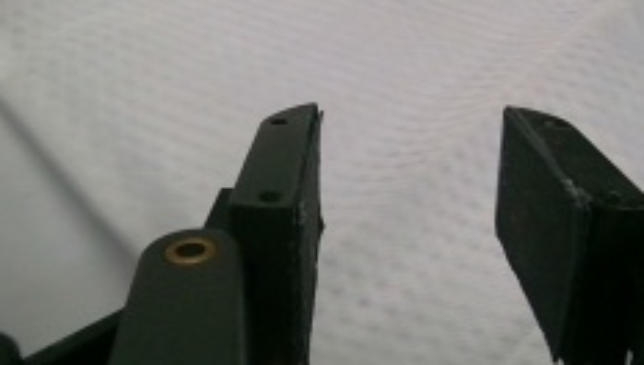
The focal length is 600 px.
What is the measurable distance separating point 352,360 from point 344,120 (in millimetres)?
76

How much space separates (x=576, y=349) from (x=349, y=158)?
108mm

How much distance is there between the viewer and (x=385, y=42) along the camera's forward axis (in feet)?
0.694

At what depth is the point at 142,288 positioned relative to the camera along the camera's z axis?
0.224 ft

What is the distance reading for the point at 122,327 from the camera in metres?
0.063

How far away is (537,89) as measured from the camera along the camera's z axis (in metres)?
0.200

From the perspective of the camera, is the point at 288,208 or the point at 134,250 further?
the point at 134,250

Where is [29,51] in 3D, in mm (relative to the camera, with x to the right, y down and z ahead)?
(-97, -44, 201)

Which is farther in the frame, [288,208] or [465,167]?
[465,167]

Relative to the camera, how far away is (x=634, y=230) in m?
0.073

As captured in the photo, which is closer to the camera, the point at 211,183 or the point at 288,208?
the point at 288,208

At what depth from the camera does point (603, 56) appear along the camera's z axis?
0.212 m

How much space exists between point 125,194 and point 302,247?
4.05 inches

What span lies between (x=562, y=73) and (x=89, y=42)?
0.537ft

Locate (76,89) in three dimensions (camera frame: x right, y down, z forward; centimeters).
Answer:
(-7.8, -3.0, 19.3)

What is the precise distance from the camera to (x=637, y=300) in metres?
0.074

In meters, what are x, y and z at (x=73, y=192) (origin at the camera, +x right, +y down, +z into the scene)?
(-0.069, 0.002, 0.170)

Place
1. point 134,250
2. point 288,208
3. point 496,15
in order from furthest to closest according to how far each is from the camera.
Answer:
1. point 496,15
2. point 134,250
3. point 288,208

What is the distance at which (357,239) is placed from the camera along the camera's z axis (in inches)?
6.48

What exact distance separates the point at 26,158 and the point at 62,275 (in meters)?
0.042

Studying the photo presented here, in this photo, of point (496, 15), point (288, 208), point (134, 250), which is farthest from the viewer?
point (496, 15)

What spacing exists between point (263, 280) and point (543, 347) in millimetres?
95

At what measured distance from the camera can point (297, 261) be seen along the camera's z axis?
8.0cm
